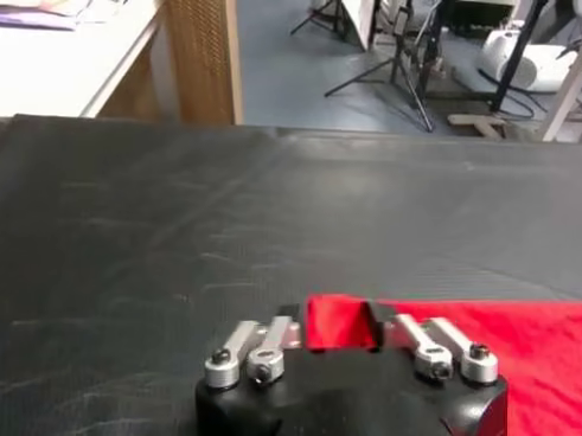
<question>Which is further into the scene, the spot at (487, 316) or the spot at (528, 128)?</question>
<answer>The spot at (528, 128)</answer>
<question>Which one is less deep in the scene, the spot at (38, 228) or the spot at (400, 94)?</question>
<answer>The spot at (38, 228)</answer>
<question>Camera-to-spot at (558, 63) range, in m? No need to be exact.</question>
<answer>Around 2.29 metres</answer>
